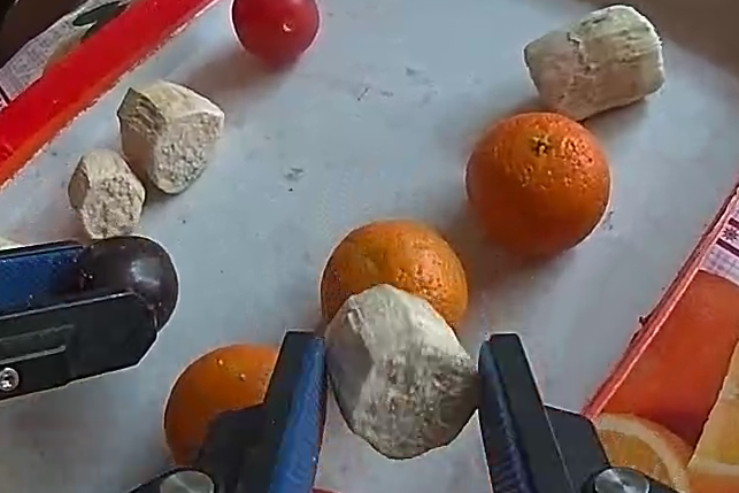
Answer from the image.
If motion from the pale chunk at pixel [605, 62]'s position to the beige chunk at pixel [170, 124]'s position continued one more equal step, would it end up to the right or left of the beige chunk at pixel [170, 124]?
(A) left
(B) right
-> A
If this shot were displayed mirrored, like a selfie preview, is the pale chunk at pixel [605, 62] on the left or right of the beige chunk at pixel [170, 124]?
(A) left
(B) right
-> A
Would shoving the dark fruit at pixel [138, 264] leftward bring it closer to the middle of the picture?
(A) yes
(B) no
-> B
